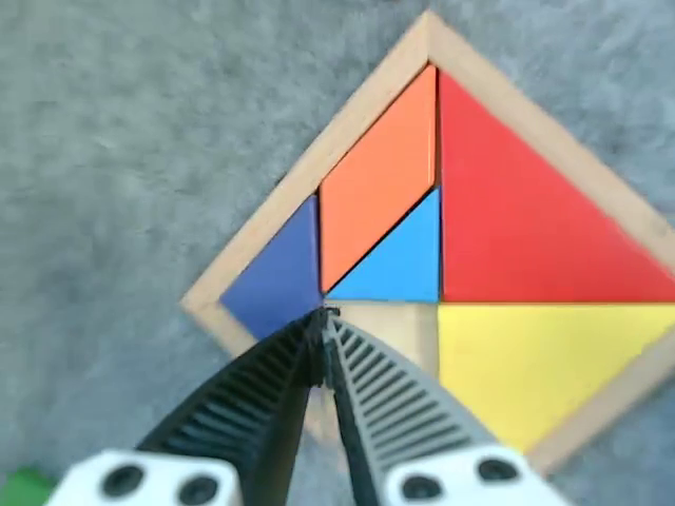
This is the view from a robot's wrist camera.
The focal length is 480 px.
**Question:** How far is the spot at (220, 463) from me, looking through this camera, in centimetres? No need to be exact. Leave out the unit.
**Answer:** 8

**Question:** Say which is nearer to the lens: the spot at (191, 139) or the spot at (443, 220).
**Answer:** spot at (443, 220)

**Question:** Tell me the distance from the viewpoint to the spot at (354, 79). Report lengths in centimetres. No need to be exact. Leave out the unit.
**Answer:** 15

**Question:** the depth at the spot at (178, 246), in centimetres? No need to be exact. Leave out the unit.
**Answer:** 17

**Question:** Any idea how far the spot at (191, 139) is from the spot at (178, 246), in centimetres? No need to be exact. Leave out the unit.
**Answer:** 4

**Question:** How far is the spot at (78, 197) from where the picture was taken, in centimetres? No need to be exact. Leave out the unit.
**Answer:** 18

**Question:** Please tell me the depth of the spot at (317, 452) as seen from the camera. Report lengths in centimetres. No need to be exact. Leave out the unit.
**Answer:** 17

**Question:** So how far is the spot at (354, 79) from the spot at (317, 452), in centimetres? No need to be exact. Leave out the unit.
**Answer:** 13

